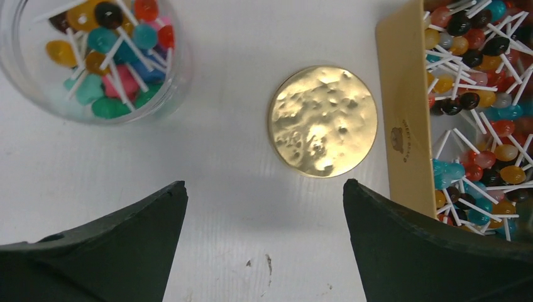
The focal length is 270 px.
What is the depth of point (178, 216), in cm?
13.3
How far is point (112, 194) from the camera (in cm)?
19.4
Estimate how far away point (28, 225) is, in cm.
18.8
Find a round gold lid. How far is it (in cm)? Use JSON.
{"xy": [322, 112], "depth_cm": 19.8}
